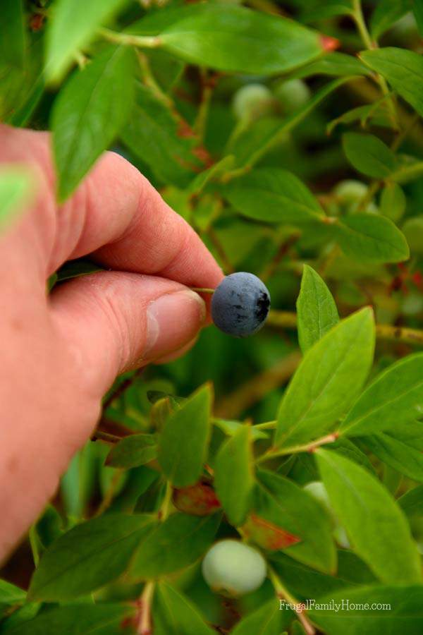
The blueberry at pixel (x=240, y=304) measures 0.013 metres across.
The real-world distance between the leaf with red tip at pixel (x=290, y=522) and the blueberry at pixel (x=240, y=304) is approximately 0.058 metres.
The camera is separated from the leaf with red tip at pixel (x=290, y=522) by 0.219 metres.
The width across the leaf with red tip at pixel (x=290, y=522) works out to 0.014 metres.
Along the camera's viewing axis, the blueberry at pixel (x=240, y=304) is 0.257 metres out.
